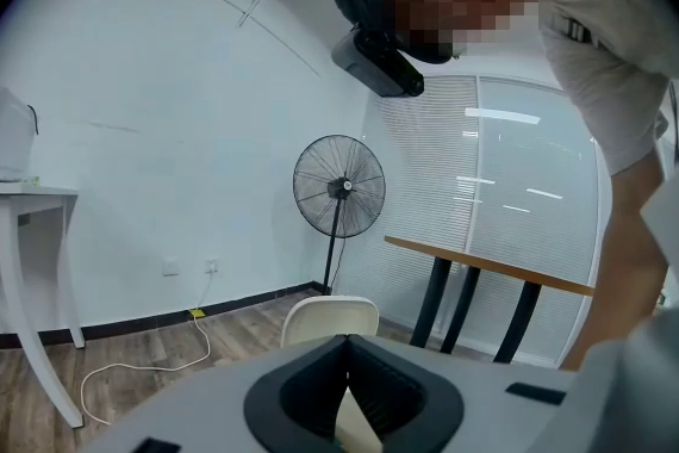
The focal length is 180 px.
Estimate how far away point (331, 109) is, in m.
1.637
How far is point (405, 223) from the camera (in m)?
1.565
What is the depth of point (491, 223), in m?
1.211
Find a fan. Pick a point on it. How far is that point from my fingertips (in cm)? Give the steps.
Where the fingertips would meet: at (360, 332), depth ~ 11.0 cm
Fan: at (340, 187), depth ~ 138.5 cm
Ahead = object depth - fingertip depth = 138.5 - 11.0 = 127.5 cm
Right of the fingertips ~ -7.2 cm
Down from the fingertips ~ -55.1 cm
Distance = sqrt(ahead**2 + right**2 + down**2) = sqrt(127.5**2 + (-7.2)**2 + (-55.1)**2) = 139.1 cm
